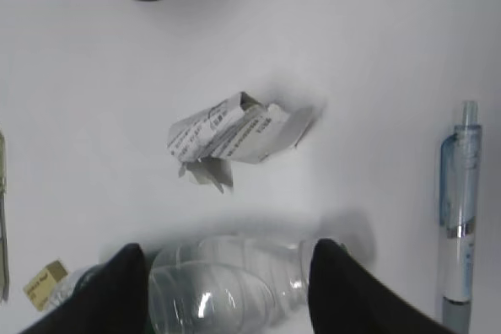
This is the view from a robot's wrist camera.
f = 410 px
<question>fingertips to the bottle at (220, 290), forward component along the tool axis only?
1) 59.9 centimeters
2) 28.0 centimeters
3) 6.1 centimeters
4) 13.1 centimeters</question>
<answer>3</answer>
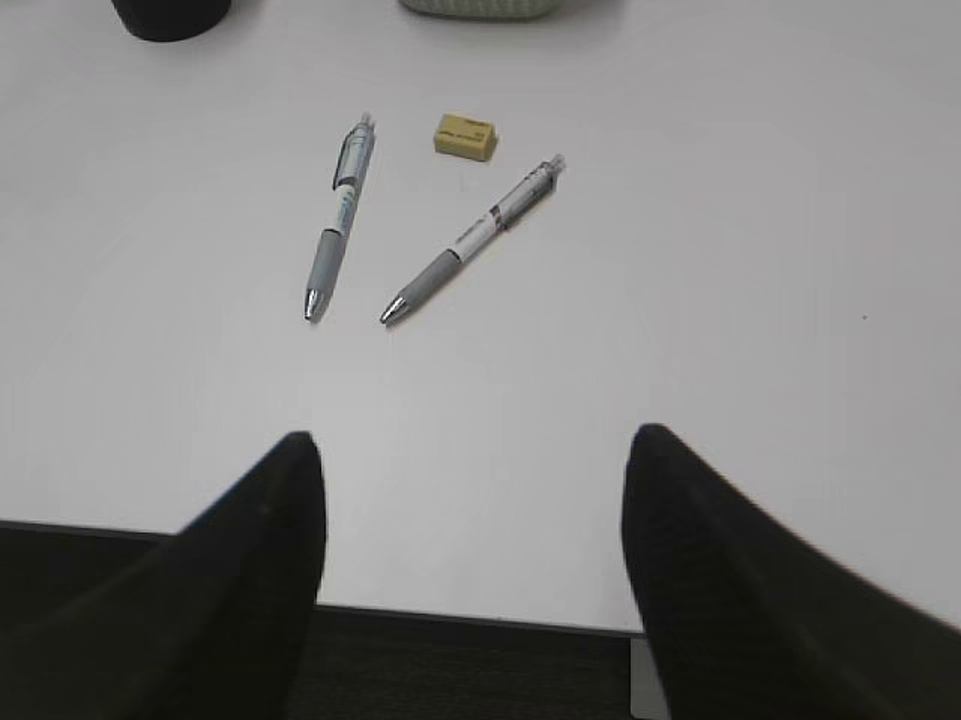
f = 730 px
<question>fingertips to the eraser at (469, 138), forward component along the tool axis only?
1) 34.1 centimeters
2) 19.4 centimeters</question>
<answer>1</answer>
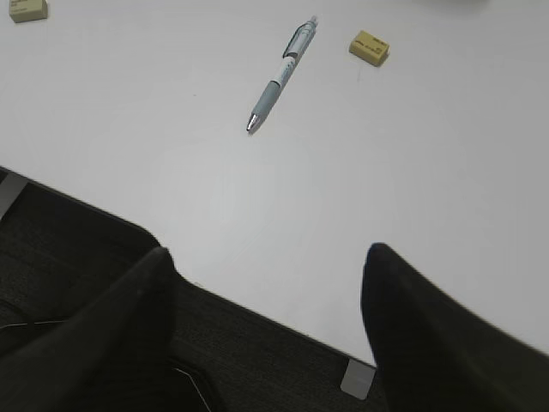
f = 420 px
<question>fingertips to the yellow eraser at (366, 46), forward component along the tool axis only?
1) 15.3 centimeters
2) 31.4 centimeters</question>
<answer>2</answer>
